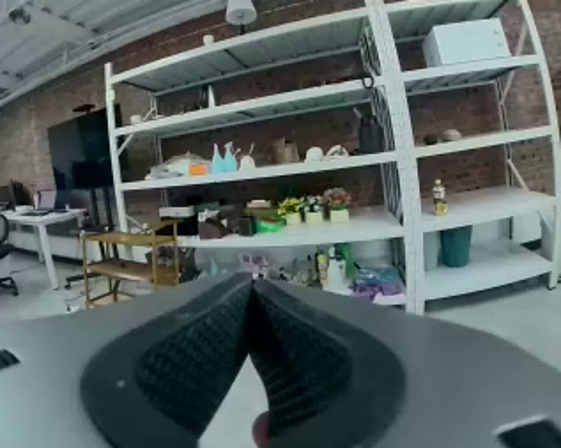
[request] camera to the spot at <314, 128> distance pls
[reply] In camera coordinates, the spot at <314, 128> has a depth of 205 cm.
[request] Distance of the spot at <230, 85> from the lens?
[reply] The spot at <230, 85> appears at a camera distance of 207 cm.
[request] How far from the camera would you say the spot at <468, 300> is?
[reply] The scene depth at the spot at <468, 300> is 168 cm.
[request] How far away does the spot at <238, 9> sit from the point where this was shot?
[reply] The distance between the camera and the spot at <238, 9> comes out to 132 cm.
[request] depth of the spot at <84, 248>
[reply] The spot at <84, 248> is at a depth of 172 cm.
[request] 310 cm: is the spot at <338, 135> farther than that from the camera?
[reply] No.
